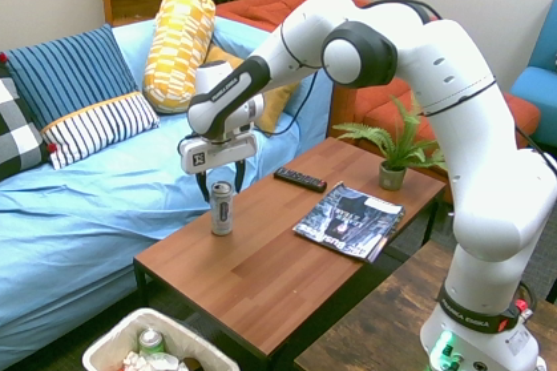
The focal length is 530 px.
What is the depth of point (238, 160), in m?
1.33
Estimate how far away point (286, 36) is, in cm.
93.8
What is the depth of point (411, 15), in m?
0.82
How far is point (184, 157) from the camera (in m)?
1.25
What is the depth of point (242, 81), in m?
0.99
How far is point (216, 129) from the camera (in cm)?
108.8
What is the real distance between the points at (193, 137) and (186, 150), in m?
0.04
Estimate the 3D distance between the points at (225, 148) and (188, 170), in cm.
10.8
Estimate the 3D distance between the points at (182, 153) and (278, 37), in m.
0.41
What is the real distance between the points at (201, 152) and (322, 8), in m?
0.50
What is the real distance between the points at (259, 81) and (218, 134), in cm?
17.2
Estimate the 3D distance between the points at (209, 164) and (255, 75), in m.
0.36
